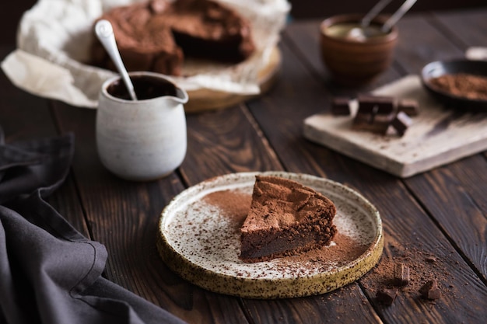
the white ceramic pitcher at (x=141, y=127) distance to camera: 99.7 cm
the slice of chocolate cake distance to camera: 90.4 cm
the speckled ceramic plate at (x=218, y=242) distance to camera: 92.2 cm
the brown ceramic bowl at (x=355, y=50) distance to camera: 121.8 cm
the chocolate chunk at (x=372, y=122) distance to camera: 111.1 cm
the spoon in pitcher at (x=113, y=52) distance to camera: 100.0 cm
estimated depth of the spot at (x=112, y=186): 103.5 cm
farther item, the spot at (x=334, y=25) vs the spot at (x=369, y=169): the spot at (x=334, y=25)
